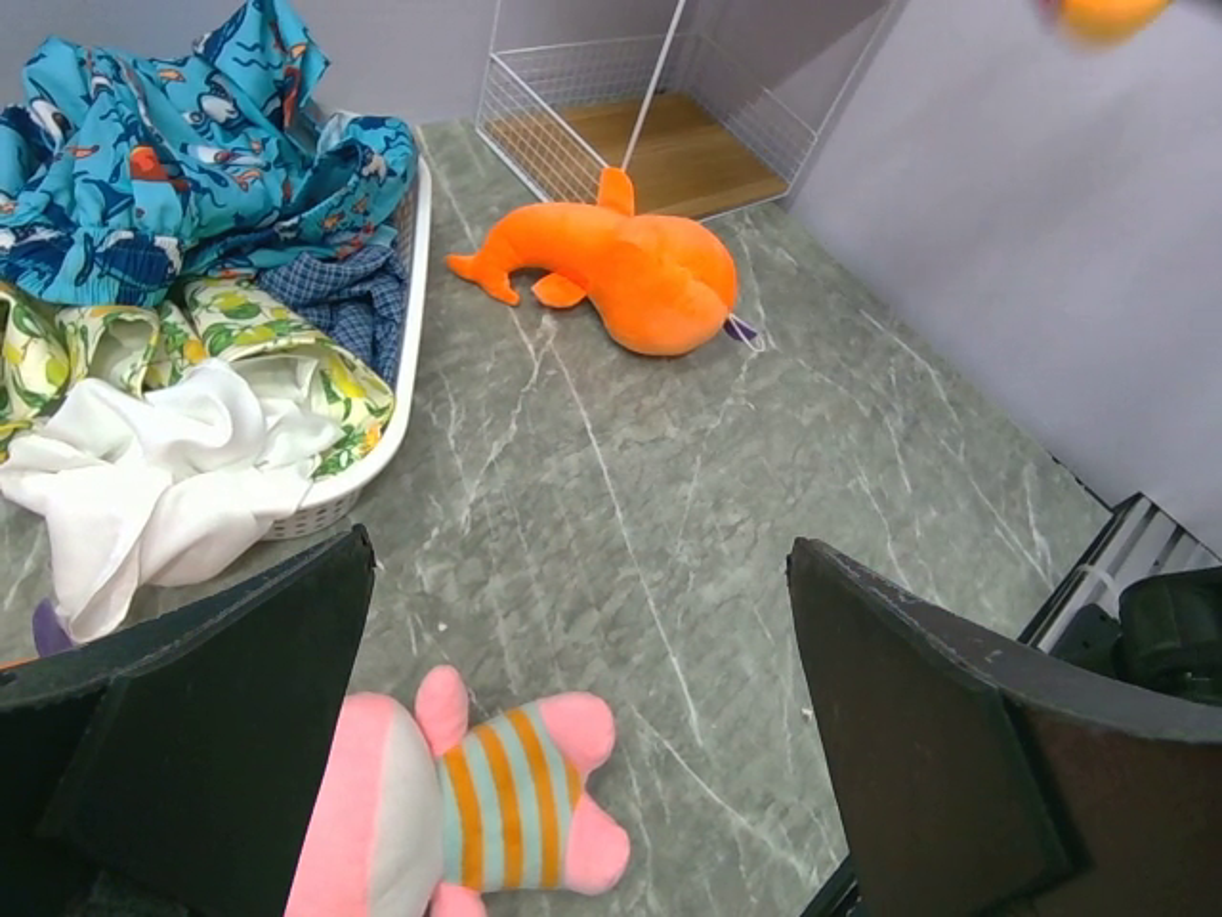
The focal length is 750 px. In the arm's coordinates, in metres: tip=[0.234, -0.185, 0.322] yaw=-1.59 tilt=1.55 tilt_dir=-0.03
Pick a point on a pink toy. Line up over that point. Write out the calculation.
Pink toy: at (440, 812)
Spot straight below the gripper: (437, 820)
Error right in the image ≈ 0.001 m
Error up in the image ≈ 0.003 m
Image right, in the arm's axes = (cos(yaw), sin(yaw)) = (cos(-1.59), sin(-1.59)) = (-0.019, -1.000)
Image up, in the arm's axes = (-sin(yaw), cos(yaw)) = (1.000, -0.019)
Move = error right × image right + error up × image up = 0.001 × (-0.019, -1.000) + 0.003 × (1.000, -0.019) = (0.003, -0.001) m
New position = tip + move = (0.234, -0.185) + (0.003, -0.001) = (0.237, -0.186) m
Distance to move = √(0.003² + (-0.001)²) = 0.003 m
Lined up before moving (within 0.02 m)? 0.003 < 0.02, so yes
